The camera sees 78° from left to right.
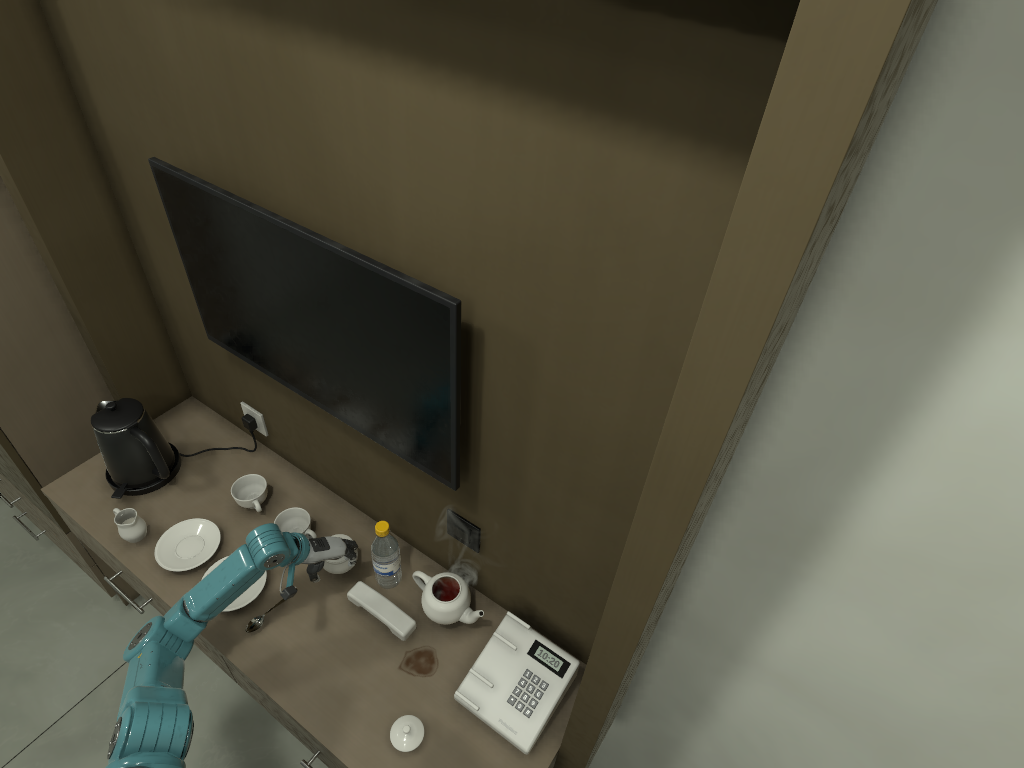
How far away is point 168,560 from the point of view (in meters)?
1.523

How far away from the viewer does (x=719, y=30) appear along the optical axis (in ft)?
1.921

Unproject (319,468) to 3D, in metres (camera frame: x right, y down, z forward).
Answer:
(-0.512, 0.225, 1.684)

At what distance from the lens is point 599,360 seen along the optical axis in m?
0.895

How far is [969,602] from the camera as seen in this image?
2.567 ft

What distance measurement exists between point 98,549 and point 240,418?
1.574 ft

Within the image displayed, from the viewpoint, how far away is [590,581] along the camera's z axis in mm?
1219

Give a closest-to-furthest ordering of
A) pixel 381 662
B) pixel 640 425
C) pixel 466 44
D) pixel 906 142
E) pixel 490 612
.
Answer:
pixel 906 142
pixel 466 44
pixel 640 425
pixel 381 662
pixel 490 612

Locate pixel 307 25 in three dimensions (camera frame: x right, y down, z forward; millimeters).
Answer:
(-281, -493, 871)

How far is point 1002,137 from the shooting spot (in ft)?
1.722

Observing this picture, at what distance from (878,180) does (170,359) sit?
1.820 metres

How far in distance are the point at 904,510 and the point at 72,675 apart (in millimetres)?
2423

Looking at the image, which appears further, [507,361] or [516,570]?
[516,570]

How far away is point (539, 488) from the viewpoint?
1.149 meters

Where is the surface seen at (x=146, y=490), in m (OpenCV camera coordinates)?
(-0.961, 0.280, 1.666)

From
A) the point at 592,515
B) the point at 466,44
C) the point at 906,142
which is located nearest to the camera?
the point at 906,142

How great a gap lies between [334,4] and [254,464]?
1.284 meters

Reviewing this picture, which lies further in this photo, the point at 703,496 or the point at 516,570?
the point at 516,570

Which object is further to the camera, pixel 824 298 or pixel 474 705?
pixel 474 705

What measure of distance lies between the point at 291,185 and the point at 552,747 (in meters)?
1.188

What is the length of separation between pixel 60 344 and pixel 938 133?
1.901 metres

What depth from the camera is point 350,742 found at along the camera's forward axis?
4.162 feet

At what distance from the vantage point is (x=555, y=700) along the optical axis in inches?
51.36
